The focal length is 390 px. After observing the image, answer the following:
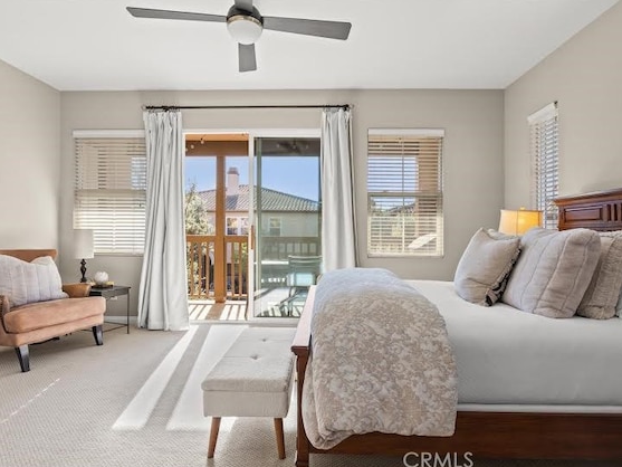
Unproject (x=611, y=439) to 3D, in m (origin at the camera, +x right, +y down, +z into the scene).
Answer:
(1.20, 0.82, 1.55)

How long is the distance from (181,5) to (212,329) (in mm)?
3191

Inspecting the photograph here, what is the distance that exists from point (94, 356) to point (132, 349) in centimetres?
33

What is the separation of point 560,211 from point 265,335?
2.64 m

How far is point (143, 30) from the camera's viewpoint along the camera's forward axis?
327cm

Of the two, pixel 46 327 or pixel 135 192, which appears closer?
pixel 46 327

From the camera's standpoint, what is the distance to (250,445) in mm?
2064

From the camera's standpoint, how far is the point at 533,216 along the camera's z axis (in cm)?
339

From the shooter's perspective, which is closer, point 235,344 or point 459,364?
point 459,364

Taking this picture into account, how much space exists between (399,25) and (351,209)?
6.37ft

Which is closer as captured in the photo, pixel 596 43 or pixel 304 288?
pixel 596 43

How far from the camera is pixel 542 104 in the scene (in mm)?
3765

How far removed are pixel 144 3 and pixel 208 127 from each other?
1811 millimetres

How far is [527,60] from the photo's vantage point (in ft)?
12.4

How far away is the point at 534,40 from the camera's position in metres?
3.38

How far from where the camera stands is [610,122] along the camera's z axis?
2861 mm

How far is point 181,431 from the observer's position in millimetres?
2211

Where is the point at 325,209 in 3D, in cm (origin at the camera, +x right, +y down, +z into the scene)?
(17, -27, 450)

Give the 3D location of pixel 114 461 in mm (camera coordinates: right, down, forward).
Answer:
(-950, 1104, 1908)

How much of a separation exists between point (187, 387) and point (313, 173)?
270 cm

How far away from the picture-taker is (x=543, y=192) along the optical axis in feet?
12.5

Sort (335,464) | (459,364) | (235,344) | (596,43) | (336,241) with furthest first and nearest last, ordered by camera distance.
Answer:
(336,241), (596,43), (235,344), (335,464), (459,364)

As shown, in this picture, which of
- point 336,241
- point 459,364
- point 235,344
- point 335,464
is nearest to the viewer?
point 459,364
